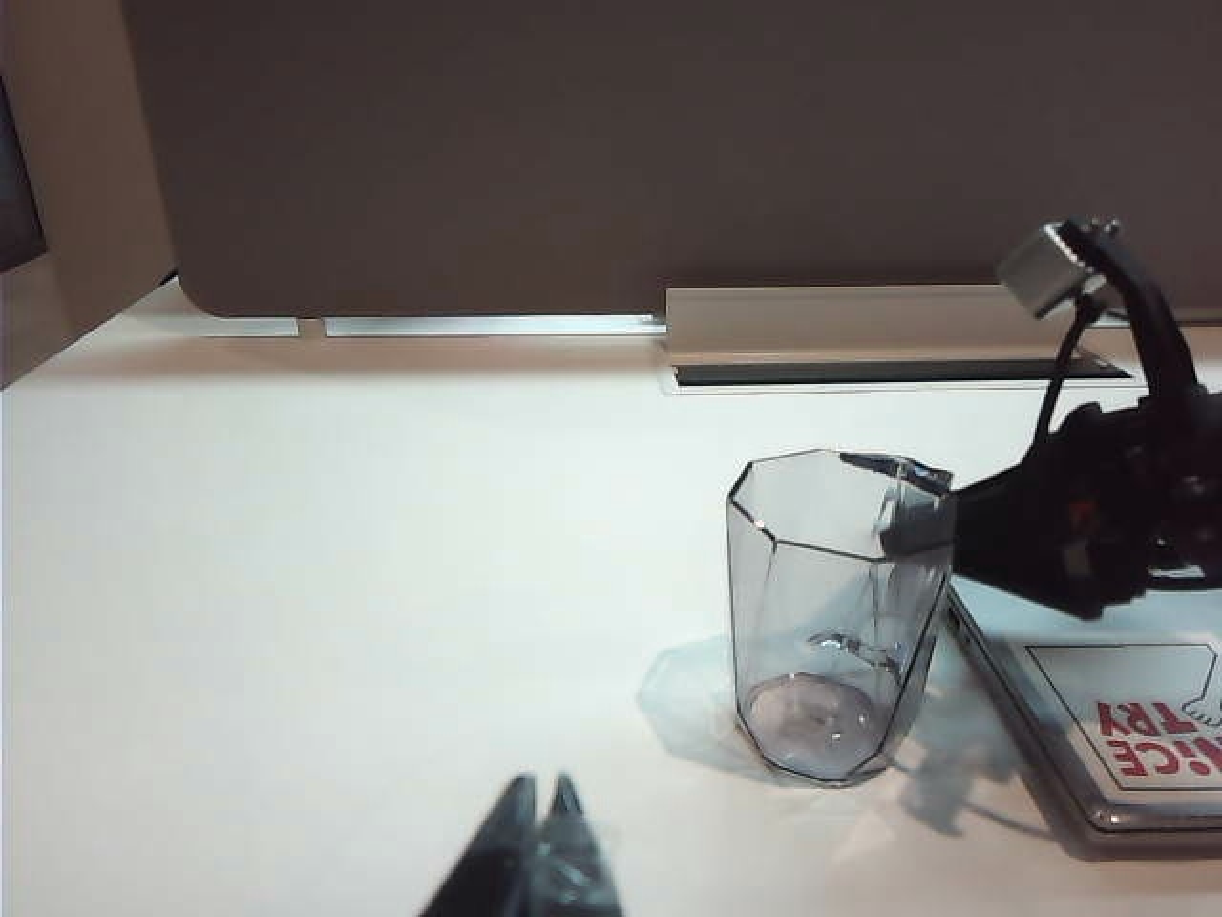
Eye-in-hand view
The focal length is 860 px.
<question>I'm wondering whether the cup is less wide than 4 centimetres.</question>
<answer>no</answer>
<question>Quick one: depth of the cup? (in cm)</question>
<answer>approximately 33.2 centimetres</answer>
